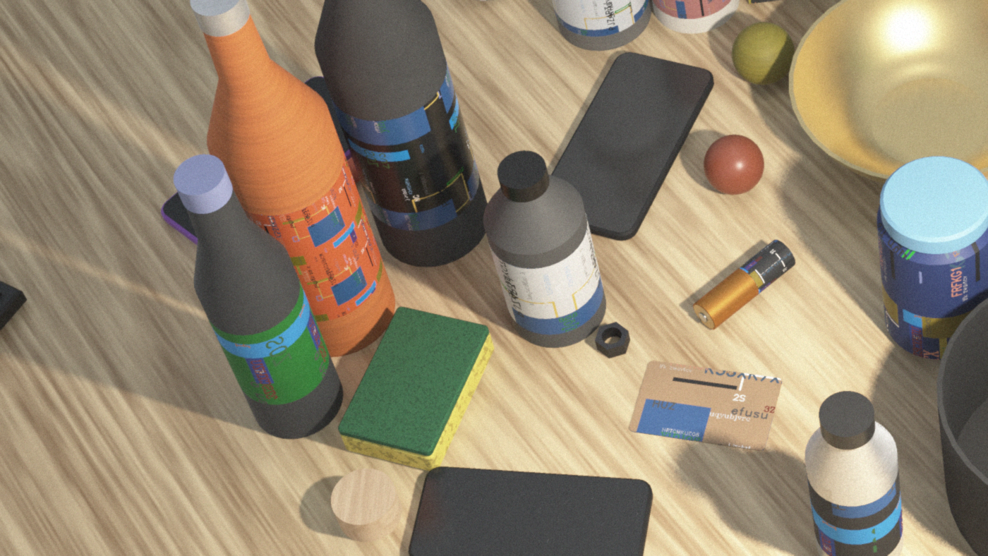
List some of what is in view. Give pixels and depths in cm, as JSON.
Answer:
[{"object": "ball", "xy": [763, 53], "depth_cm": 155.6}]

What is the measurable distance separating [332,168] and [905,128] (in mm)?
398

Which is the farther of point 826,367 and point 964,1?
point 964,1

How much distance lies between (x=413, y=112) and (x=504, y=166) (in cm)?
7.3

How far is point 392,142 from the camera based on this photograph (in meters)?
1.444

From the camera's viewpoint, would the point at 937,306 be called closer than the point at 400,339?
Yes

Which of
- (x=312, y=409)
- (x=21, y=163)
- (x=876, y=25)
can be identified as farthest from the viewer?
(x=21, y=163)

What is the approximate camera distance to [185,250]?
1.592 meters

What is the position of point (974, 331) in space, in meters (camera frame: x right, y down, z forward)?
(0.278, 0.031, 1.340)

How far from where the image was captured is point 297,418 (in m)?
1.462

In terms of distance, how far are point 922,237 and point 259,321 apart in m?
0.392

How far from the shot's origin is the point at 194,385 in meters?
1.520

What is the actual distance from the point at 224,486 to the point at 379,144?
238mm

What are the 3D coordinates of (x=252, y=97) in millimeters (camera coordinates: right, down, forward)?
(-140, -105, 1343)

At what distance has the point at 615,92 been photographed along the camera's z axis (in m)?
1.597

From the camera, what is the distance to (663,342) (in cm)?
147.4

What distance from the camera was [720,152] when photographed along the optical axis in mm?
1510

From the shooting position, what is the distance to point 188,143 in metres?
1.652
